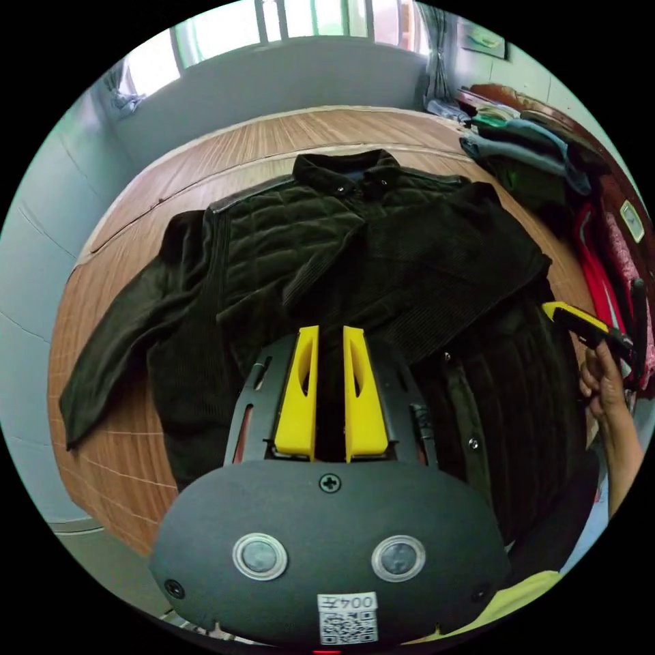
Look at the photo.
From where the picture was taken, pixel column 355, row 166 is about 29.5 cm away.
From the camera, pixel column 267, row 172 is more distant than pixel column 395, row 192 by 4.9 cm.
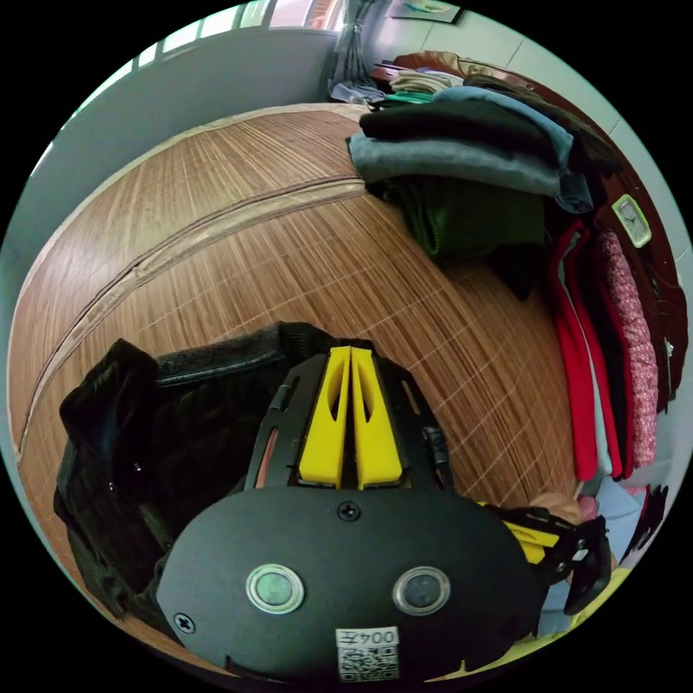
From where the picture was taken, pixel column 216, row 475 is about 14.8 cm away.
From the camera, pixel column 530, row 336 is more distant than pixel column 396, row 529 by 25.0 cm.
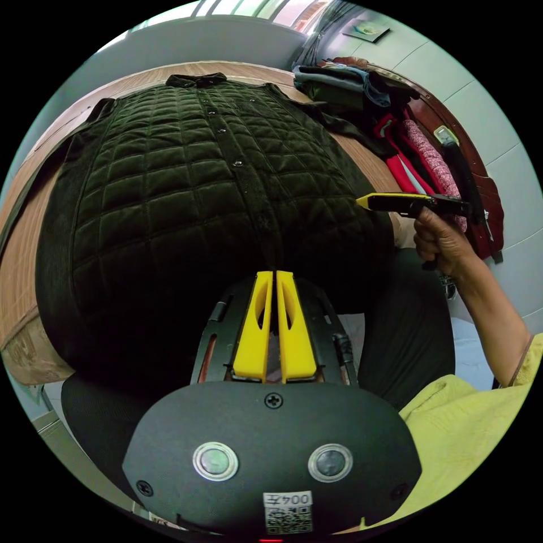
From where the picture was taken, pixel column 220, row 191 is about 16.5 cm away.
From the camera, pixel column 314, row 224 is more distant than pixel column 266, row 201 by 2.9 cm.
